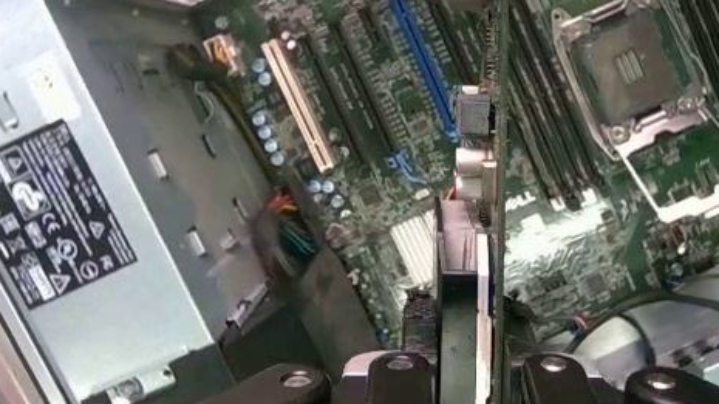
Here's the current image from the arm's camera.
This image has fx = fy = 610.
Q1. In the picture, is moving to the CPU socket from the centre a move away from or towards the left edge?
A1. away from

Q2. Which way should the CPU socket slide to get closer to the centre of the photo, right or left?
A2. left

